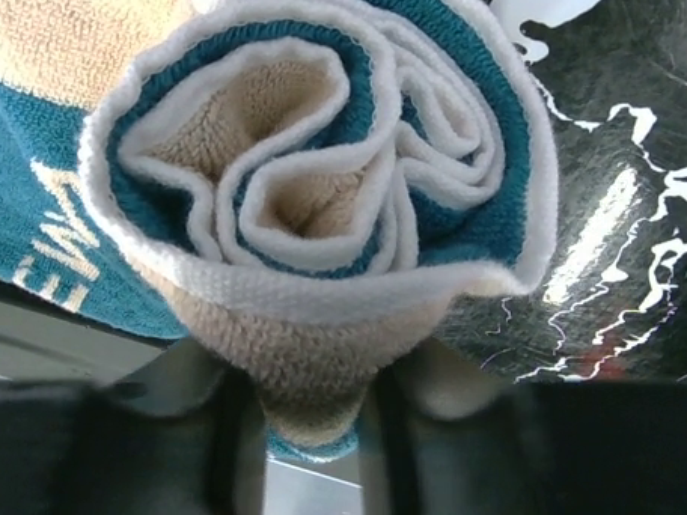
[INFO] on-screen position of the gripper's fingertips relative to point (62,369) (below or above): above
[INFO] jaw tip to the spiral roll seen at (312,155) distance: 6.6 centimetres
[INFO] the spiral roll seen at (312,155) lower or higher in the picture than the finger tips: higher
